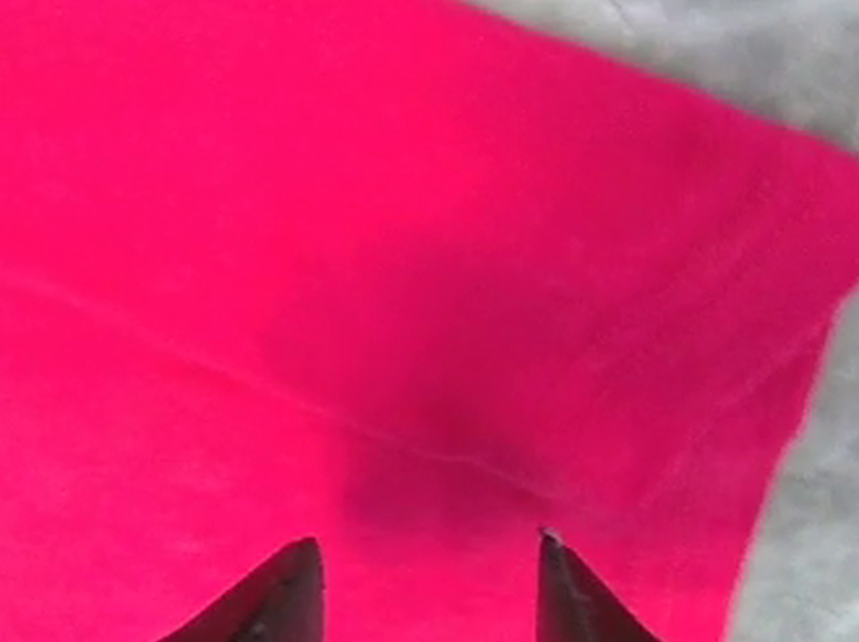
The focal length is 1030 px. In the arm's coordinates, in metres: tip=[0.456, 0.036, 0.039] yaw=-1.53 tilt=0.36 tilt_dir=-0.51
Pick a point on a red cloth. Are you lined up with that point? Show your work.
Red cloth: at (79, 249)
Where the gripper would land: (403, 476)
Error right in the picture ≈ -0.042 m
Error up in the picture ≈ 0.044 m
Picture right, in the arm's axes = (cos(yaw), sin(yaw)) = (cos(-1.53), sin(-1.53)) = (0.041, -0.999)
Picture up, in the arm's axes = (-sin(yaw), cos(yaw)) = (0.999, 0.041)
Move = error right × picture right + error up × picture up = -0.042 × (0.041, -0.999) + 0.044 × (0.999, 0.041) = (0.042, 0.044) m
New position = tip + move = (0.456, 0.036) + (0.042, 0.044) = (0.498, 0.080) m
Length of the move = √(0.042² + 0.044²) = 0.061 m
Lined up (within 0.02 m)? 0.061 ≥ 0.02, so no
